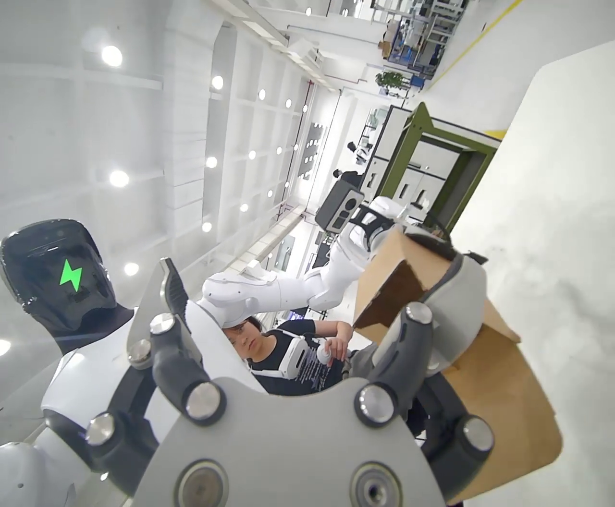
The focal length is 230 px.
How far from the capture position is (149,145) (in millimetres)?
3222

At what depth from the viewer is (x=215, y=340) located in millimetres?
440

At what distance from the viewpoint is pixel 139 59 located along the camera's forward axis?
8.893 ft

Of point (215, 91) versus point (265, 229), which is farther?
point (265, 229)

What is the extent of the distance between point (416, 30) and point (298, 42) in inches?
65.89

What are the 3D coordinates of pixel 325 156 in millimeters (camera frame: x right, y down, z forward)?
(434, -1859, 5151)

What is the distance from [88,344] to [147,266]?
423.5cm

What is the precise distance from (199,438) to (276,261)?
5.999 metres

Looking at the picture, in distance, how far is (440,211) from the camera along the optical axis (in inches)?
42.03

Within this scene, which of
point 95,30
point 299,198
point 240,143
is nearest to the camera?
point 95,30

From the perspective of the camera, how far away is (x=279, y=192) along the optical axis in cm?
592.1

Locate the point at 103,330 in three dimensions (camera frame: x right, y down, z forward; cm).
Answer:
(-37.7, 17.1, 39.9)

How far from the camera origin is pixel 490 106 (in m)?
1.466

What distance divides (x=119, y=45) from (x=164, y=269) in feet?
13.005

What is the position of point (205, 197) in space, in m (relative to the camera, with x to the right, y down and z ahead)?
(-1.913, -0.812, 4.361)

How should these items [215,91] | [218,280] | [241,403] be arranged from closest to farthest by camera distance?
[241,403] → [218,280] → [215,91]

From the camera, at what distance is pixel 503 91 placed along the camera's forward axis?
1349 mm

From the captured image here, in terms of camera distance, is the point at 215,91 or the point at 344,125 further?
the point at 344,125

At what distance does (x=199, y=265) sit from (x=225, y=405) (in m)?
5.133

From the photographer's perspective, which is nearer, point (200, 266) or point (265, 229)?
point (200, 266)

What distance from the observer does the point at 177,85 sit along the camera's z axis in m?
3.046

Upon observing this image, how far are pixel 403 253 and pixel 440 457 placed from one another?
0.142 metres

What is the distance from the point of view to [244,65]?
370.0cm
